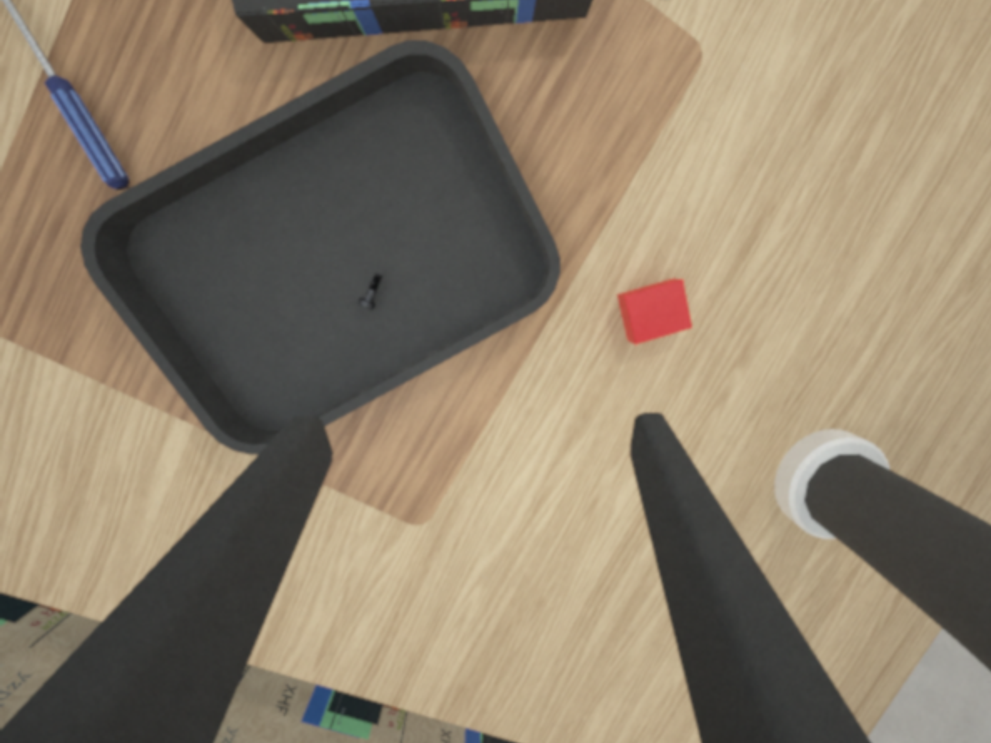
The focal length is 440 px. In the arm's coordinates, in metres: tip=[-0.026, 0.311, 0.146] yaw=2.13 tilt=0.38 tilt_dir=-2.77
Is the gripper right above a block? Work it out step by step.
Block: pixel (654, 311)
Going straight down, the gripper lands at: (486, 320)
Offset right in the picture ≈ 0.120 m
Offset up in the picture ≈ 0.007 m
Picture right, in the arm's axes = (cos(yaw), sin(yaw)) = (cos(2.13), sin(2.13)) = (-0.531, 0.848)
Picture up, in the arm's axes = (-sin(yaw), cos(yaw)) = (-0.848, -0.531)
Move = offset right · picture right + offset up · picture up = 0.120 · (-0.531, 0.848) + 0.007 · (-0.848, -0.531) = (-0.070, 0.098) m
Goal = tip + move = (-0.026, 0.311) + (-0.070, 0.098) = (-0.096, 0.409) m
Length of the move = √((-0.070)² + 0.098²) = 0.120 m
Lined up (within 0.02 m)? 0.120 ≥ 0.02, so no
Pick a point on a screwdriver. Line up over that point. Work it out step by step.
Screwdriver: pixel (74, 111)
Going straight down, the gripper lands at: (486, 320)
Offset right in the picture ≈ -0.243 m
Offset up in the picture ≈ 0.130 m
Picture right, in the arm's axes = (cos(yaw), sin(yaw)) = (cos(2.13), sin(2.13)) = (-0.531, 0.848)
Picture up, in the arm's axes = (-sin(yaw), cos(yaw)) = (-0.848, -0.531)
Move = offset right · picture right + offset up · picture up = -0.243 · (-0.531, 0.848) + 0.130 · (-0.848, -0.531) = (0.019, -0.275) m
Goal = tip + move = (-0.026, 0.311) + (0.019, -0.275) = (-0.007, 0.036) m
Length of the move = √(0.019² + (-0.275)²) = 0.276 m
Lined up already (within 0.02 m)? 0.276 ≥ 0.02, so no
